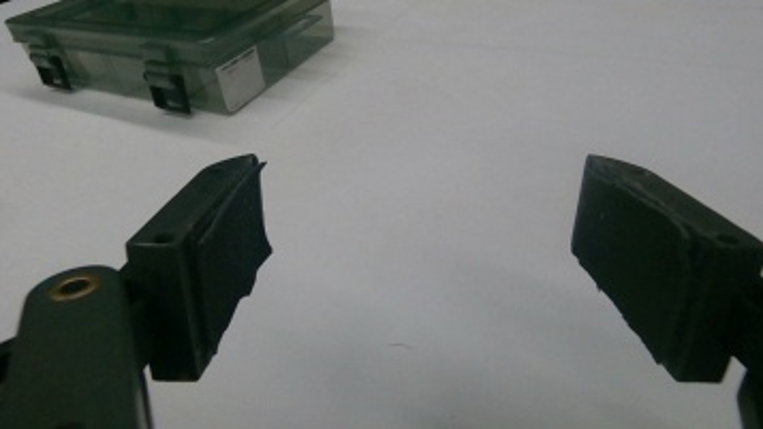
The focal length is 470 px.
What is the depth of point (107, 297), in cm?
6.2
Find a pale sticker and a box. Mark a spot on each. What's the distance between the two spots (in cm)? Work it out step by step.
Pale sticker: pixel (242, 82), depth ≈ 27.7 cm
Box: pixel (182, 39), depth ≈ 25.2 cm
Difference in the image plane ≈ 3.1 cm
Depth difference = 27.7 − 25.2 = 2.5 cm
Total distance = √(difference in the image plane² + depth difference²) = √(3.1² + 2.5²) = 4.0 cm
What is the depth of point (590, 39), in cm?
32.0
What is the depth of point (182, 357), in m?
0.071
